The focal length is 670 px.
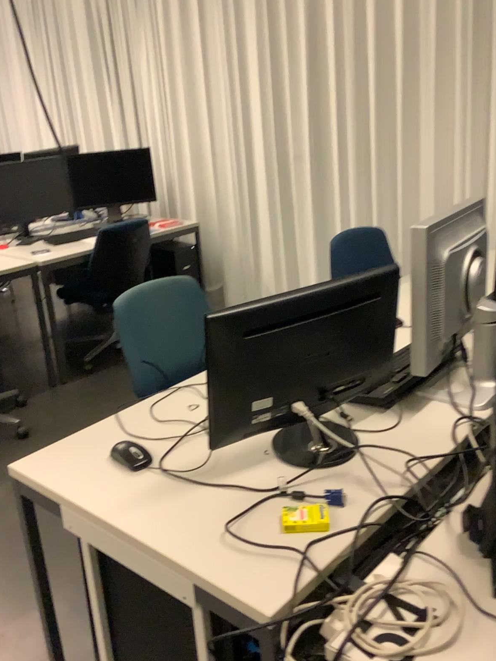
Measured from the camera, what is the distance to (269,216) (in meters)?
4.32

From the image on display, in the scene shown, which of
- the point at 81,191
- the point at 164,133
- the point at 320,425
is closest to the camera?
the point at 320,425

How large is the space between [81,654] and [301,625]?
40.6 inches

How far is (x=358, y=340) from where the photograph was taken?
1.50 meters

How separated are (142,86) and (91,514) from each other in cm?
403

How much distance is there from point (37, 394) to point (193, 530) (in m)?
2.76

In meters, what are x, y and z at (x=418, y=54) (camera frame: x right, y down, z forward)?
(0.86, -1.38, 3.29)

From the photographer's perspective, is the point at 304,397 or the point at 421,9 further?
the point at 421,9

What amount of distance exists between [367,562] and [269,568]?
0.20 meters

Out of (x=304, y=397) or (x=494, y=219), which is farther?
(x=494, y=219)

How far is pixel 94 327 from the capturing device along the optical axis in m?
4.44

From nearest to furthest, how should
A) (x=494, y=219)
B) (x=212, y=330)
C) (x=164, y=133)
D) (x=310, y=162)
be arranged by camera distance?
(x=212, y=330) < (x=494, y=219) < (x=310, y=162) < (x=164, y=133)

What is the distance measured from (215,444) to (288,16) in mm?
3107

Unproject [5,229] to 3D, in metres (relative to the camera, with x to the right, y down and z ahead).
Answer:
(-1.51, -0.63, 4.21)

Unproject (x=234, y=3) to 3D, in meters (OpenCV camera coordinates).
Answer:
(-0.08, -1.99, 4.00)

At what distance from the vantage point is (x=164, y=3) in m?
4.42

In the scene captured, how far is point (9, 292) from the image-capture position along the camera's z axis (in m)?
3.99

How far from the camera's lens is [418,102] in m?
3.37

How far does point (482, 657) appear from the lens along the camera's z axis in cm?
96

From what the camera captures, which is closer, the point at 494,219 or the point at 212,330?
the point at 212,330

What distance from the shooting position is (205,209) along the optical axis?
4.68 metres

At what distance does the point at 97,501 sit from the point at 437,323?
0.88m

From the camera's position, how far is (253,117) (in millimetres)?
4155
